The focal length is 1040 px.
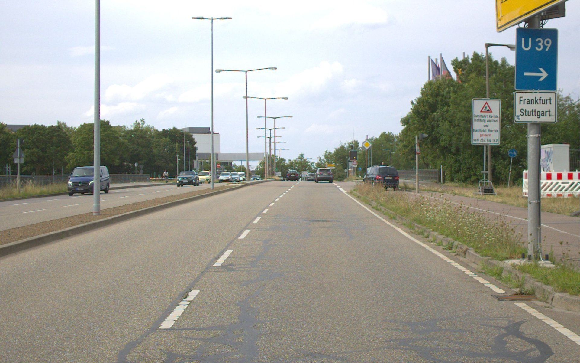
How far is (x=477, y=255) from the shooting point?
16.8 m

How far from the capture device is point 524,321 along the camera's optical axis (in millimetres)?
10175

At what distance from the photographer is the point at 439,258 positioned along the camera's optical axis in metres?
16.9

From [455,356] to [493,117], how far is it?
126 feet

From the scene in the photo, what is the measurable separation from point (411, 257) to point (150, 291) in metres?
5.95

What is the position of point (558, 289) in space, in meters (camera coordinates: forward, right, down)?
(11.63, 3.03, 1.24)

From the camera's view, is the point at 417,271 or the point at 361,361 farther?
the point at 417,271

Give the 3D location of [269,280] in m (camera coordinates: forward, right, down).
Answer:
(13.27, -0.24, 1.31)

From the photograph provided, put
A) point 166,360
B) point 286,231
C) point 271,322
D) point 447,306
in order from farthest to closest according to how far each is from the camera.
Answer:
1. point 286,231
2. point 447,306
3. point 271,322
4. point 166,360

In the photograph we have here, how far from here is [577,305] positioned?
10.8m

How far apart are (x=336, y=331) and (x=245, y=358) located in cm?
150

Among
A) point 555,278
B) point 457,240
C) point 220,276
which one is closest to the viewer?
point 555,278

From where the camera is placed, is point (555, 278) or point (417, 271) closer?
point (555, 278)

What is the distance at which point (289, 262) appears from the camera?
1577cm

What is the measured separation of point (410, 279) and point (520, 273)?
1.42m

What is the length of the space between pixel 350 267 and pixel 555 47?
4248mm

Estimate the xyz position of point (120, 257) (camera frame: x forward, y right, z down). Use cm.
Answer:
(1637, -265, 126)

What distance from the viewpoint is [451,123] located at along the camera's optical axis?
7413cm

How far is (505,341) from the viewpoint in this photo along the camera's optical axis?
8.92m

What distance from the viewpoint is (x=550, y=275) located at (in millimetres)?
12444

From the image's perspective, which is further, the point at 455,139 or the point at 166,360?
the point at 455,139

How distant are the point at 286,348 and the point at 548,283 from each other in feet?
15.6

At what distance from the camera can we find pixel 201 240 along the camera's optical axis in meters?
20.2
